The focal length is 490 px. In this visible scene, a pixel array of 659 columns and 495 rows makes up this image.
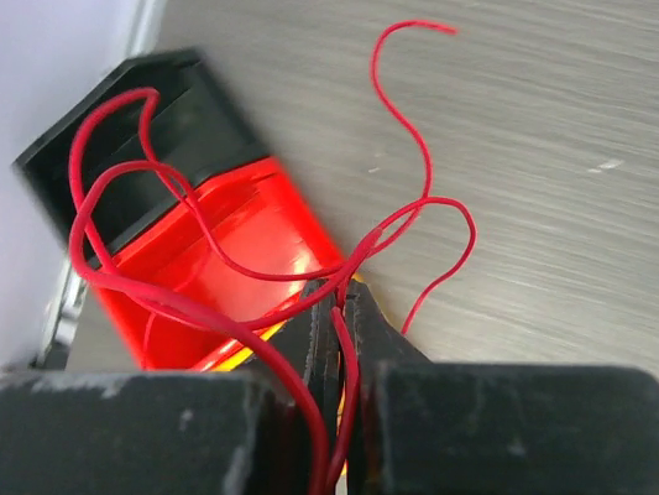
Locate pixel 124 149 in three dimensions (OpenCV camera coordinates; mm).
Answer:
(-197, -95, 472)

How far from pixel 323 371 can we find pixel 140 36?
49.2 cm

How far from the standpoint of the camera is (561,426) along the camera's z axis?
0.03 meters

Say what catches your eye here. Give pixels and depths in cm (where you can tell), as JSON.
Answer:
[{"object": "red bin", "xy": [239, 233], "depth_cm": 45.5}, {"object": "thin red cable", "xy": [429, 178]}, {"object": "black bin", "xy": [163, 121], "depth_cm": 46.6}]

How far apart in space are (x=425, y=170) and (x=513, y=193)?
0.250ft

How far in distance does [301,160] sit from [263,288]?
0.12 meters

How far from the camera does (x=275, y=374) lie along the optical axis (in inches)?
3.09

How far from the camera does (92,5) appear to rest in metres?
0.46

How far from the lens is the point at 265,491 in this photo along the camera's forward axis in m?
0.05

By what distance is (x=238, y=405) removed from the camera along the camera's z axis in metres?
0.04

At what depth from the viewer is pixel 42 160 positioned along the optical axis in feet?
1.38

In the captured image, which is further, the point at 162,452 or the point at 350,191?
the point at 350,191

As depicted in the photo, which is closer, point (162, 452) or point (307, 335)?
point (162, 452)

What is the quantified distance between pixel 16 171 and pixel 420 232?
1.226ft

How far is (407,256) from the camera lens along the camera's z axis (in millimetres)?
422

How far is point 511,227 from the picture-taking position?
1.318 feet

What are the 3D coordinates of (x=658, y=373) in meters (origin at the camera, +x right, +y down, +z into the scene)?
(0.266, 0.102, 0.380)

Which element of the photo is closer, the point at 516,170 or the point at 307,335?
the point at 307,335
